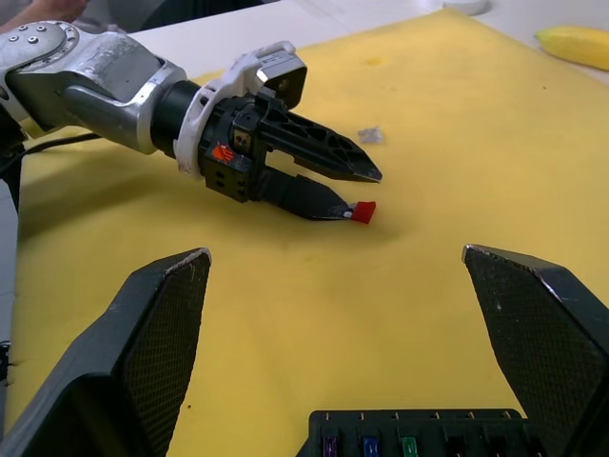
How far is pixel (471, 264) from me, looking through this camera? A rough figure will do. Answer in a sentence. Pixel (471, 264) has a depth from the camera of 4 inches.
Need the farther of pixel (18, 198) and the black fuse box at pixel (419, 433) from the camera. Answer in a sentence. Looking at pixel (18, 198) and the black fuse box at pixel (419, 433), the one further back is pixel (18, 198).
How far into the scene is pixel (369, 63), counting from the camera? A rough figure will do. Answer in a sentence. The depth of pixel (369, 63) is 15 inches.
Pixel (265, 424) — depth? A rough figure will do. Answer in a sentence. The image puts pixel (265, 424) at a depth of 7 inches.
